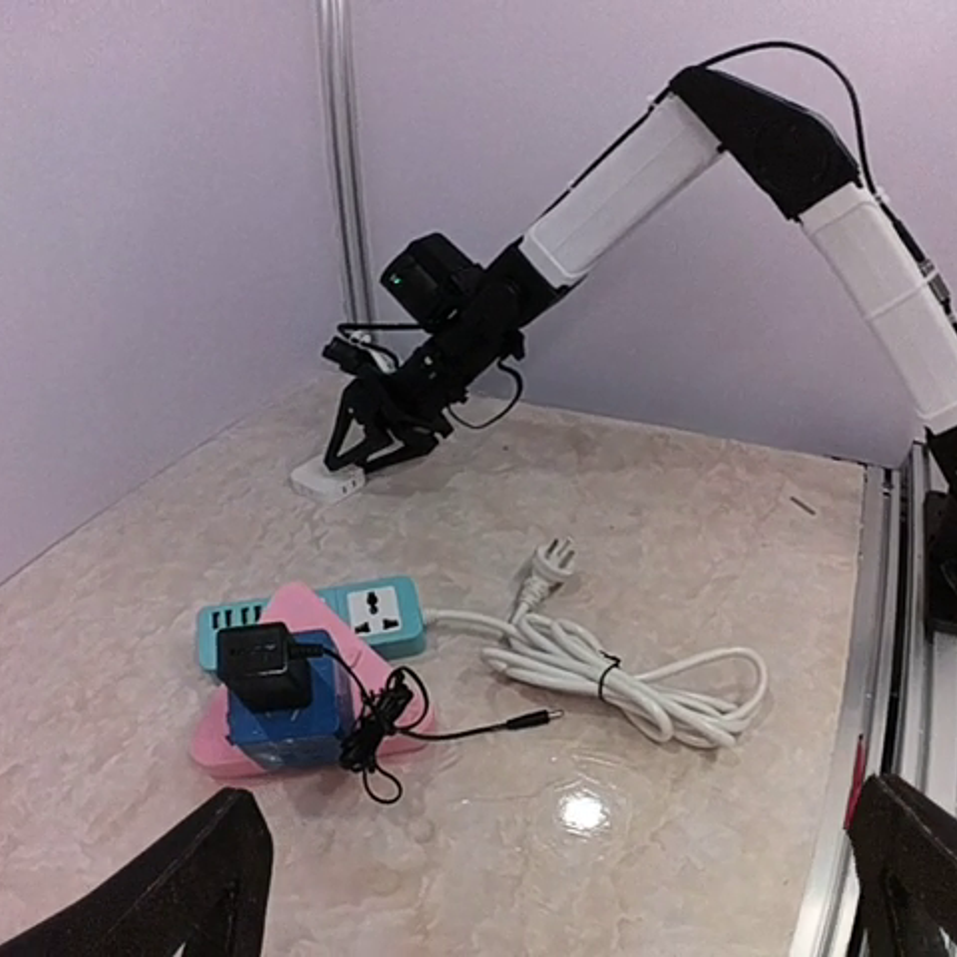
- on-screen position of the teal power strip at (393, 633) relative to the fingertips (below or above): Above.
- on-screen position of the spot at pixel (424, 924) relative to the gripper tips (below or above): Below.
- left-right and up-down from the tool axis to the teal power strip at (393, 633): 103 mm left, 204 mm down.
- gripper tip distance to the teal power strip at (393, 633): 378 mm.
